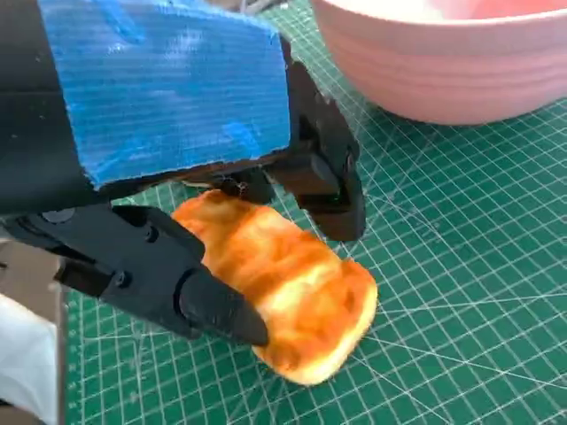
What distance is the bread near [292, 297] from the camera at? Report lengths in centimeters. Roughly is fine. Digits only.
14
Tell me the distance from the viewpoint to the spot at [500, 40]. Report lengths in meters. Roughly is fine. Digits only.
0.14
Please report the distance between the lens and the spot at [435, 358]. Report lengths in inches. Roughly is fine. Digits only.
6
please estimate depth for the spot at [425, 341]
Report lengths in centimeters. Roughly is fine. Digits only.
16
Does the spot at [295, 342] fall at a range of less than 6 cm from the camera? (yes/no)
No
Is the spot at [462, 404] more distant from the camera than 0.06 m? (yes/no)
Yes
